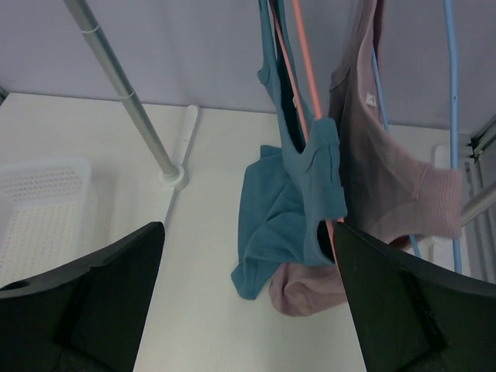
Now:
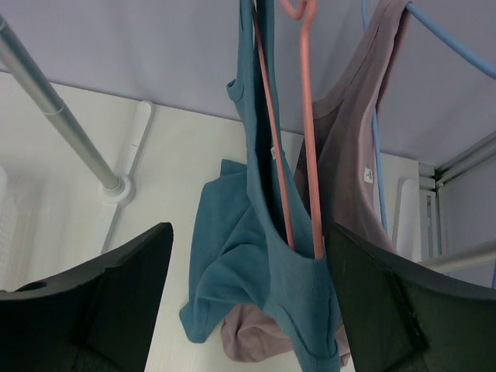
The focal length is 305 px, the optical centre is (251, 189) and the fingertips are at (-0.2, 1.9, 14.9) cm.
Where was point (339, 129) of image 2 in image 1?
[351, 84]
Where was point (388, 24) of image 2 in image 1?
out of view
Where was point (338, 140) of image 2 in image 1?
[351, 93]
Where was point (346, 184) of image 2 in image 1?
[358, 120]
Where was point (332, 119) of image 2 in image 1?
[347, 80]
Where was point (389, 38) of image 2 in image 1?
out of view
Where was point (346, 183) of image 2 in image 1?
[358, 118]
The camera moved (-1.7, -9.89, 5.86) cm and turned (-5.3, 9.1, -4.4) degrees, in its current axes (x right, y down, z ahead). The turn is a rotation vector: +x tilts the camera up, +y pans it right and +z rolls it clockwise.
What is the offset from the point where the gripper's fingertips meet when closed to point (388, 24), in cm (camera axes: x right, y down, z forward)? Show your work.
Same point in image 1: out of view, so can't triangulate
Depth ≈ 23.5 cm
Right of the camera ≈ 10.8 cm
Down from the camera ≈ -12.9 cm
Offset = (right, down, depth) - fingertips = (10.8, -12.9, 23.5) - (-0.2, 1.9, 14.9) = (11.0, -14.8, 8.6) cm
Is that point where the fingertips would close? no
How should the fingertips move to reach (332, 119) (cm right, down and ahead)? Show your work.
Same point in image 1: (347, 80)
Lens distortion: small
Corrected for the turn = (347, 80) rotated by (5.3, -9.1, 4.4) degrees = (307, 58)
Disparity in y = 58 - 119 = -61 px
Pixels from centre = 58 - 189 = -131 px
Depth = (focal length · move down - pixels from centre · move ahead) / disparity = (305 · (-9.89) - (-131) · 5.86) / (-61) = (-3016.45 - (-767.66)) / (-61) = -2248.79 / (-61) = 36.9 cm
Right of the camera ≈ 10.0 cm
Down from the camera ≈ -8.5 cm
Offset = (right, down, depth) - fingertips = (10.0, -8.5, 36.9) - (-0.2, 1.9, 14.9) = (10.2, -10.4, 22.0) cm
Is that point where the fingertips would close? no
